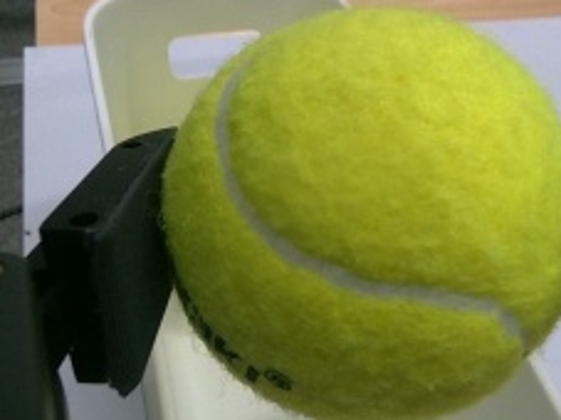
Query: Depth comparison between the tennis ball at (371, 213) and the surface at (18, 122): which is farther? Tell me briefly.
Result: The surface at (18, 122), I'd say.
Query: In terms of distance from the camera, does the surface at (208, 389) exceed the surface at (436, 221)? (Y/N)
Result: Y.
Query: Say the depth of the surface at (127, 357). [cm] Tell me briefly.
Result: Roughly 8.5 centimeters from the viewpoint.
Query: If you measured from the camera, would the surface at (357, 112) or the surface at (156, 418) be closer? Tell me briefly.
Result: Should be the surface at (357, 112).
